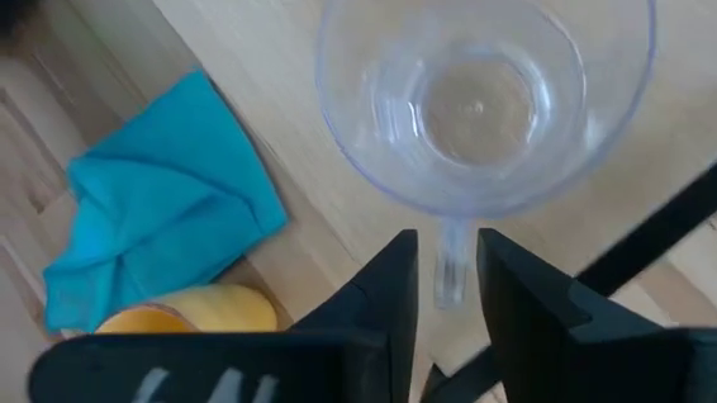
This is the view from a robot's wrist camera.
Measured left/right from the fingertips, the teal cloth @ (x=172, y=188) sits 20.1 centimetres to the left.
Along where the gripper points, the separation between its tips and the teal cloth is 20.2 centimetres.
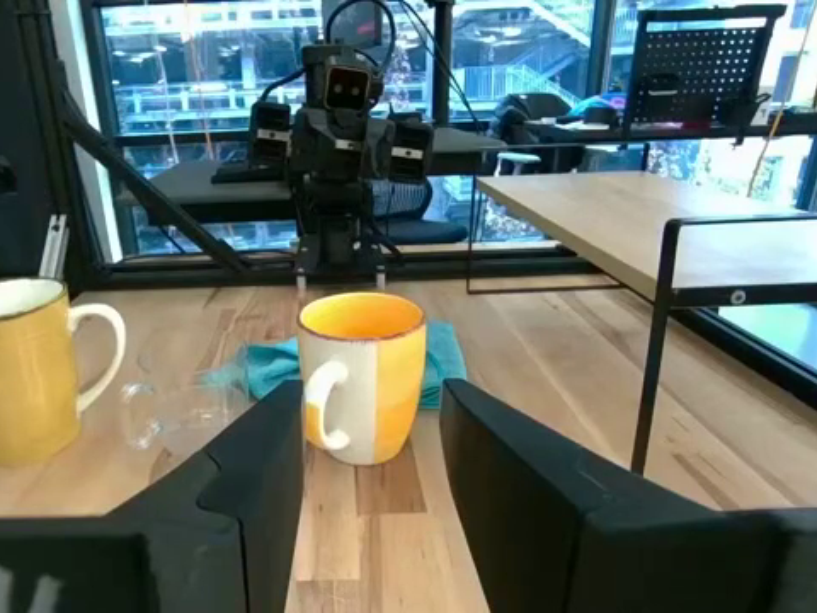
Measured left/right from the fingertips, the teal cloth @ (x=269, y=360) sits 6.6 centimetres to the left.
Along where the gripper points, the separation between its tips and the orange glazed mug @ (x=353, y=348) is 21.2 centimetres.
